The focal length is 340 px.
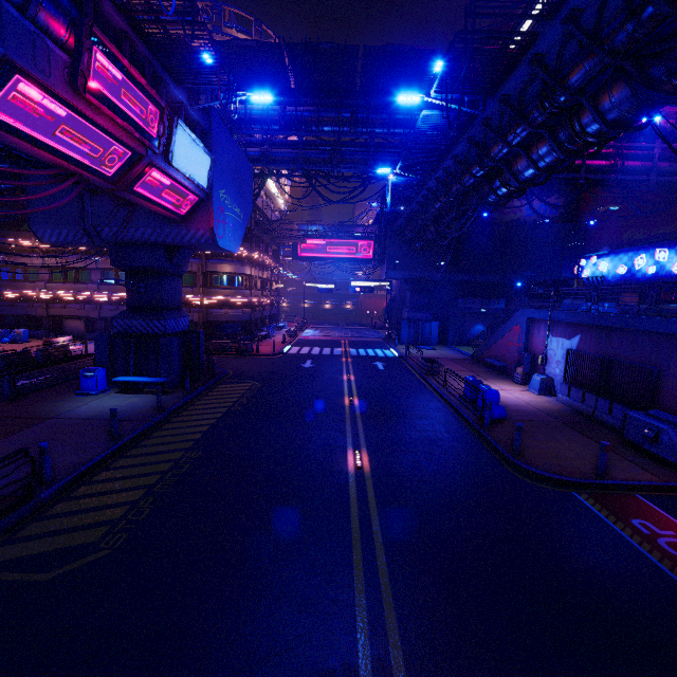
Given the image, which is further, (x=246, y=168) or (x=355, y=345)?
(x=355, y=345)

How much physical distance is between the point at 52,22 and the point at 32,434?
1192 centimetres

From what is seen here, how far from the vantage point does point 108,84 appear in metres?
8.60

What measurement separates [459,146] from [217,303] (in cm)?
2438

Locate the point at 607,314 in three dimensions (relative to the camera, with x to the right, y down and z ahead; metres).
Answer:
(11.98, -1.06, 15.06)

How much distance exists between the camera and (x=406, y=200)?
25.6 metres

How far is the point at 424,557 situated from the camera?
6941 millimetres

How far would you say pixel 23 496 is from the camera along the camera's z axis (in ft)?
26.5

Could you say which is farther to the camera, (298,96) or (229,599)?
(298,96)

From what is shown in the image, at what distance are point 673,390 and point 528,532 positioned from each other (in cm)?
936

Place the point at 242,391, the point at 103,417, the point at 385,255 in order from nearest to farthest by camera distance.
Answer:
the point at 103,417
the point at 242,391
the point at 385,255

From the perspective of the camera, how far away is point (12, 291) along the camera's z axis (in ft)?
104

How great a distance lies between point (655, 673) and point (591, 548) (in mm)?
2652

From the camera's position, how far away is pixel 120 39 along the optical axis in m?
10.0

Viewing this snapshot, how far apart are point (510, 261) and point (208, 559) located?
3887 cm

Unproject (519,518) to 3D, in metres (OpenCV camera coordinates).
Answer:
(4.44, 4.42, 8.29)

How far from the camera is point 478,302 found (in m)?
36.8

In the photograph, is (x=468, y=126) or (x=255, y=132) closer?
(x=468, y=126)

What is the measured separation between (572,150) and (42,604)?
59.7ft

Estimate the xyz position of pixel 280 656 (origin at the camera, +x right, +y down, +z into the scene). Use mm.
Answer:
(-845, 4659, 4961)

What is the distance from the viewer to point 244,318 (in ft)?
113

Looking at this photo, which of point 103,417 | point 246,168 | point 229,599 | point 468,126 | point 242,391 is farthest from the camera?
point 246,168

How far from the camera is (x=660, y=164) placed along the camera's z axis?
24.2 meters
